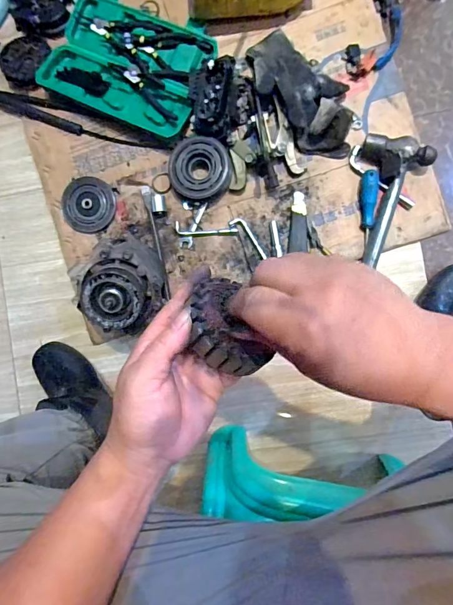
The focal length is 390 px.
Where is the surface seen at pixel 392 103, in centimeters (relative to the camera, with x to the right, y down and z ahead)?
(29.8, -35.8, 69.5)

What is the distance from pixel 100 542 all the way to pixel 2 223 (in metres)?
0.715

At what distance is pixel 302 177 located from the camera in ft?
2.333

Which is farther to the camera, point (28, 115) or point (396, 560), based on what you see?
point (28, 115)

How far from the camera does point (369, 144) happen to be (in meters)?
0.671

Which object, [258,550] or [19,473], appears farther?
[19,473]

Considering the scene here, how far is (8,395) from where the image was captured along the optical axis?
77.1 centimetres

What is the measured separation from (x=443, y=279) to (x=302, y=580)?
0.529 meters

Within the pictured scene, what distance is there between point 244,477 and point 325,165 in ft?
1.783

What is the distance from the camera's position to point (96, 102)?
0.733 meters

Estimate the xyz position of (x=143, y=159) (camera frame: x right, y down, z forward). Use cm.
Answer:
(-16.1, -27.6, 74.7)

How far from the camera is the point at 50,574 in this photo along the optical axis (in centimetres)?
24.8

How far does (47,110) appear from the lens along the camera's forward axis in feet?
2.529

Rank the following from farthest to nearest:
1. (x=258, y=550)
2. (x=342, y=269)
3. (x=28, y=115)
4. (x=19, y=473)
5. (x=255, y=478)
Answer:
(x=28, y=115) → (x=255, y=478) → (x=19, y=473) → (x=258, y=550) → (x=342, y=269)

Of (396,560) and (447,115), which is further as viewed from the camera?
(447,115)

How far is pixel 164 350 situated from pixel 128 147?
0.604 metres

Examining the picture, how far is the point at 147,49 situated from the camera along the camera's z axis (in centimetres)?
73.1

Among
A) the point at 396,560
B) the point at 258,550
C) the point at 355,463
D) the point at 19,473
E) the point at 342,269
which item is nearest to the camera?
the point at 342,269

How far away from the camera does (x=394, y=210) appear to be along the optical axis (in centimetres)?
67.8

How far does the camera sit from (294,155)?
2.287ft

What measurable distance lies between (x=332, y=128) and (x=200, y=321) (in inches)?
21.50

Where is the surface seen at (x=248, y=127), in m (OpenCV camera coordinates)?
(0.041, -0.326, 0.722)

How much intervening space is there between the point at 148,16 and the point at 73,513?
834 mm
